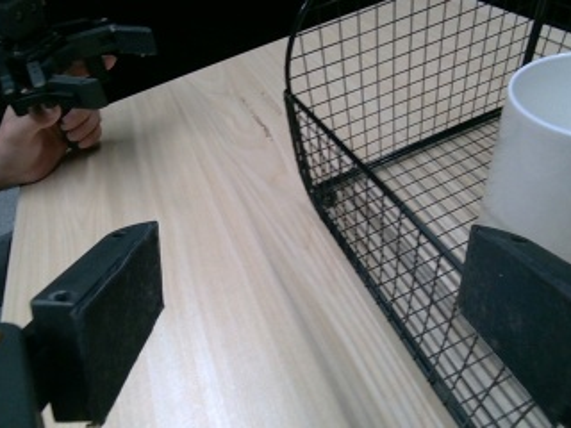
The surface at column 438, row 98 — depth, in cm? 37.6
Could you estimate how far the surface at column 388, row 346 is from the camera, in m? 0.230
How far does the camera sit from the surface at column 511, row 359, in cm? 7.7
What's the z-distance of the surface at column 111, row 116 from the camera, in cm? 47.6
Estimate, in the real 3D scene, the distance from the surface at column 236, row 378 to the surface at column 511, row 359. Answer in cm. 18.6
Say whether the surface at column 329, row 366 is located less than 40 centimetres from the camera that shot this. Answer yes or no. yes
